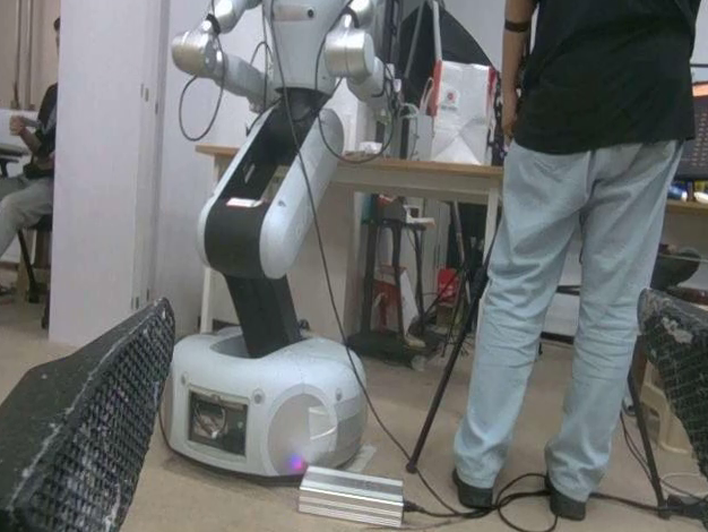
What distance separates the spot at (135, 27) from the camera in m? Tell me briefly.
Maybe 2.16 meters.

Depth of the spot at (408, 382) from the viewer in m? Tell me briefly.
The depth is 2.23 meters.

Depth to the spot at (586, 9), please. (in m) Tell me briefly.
Approximately 1.13 meters.

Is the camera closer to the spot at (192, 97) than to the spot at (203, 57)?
no

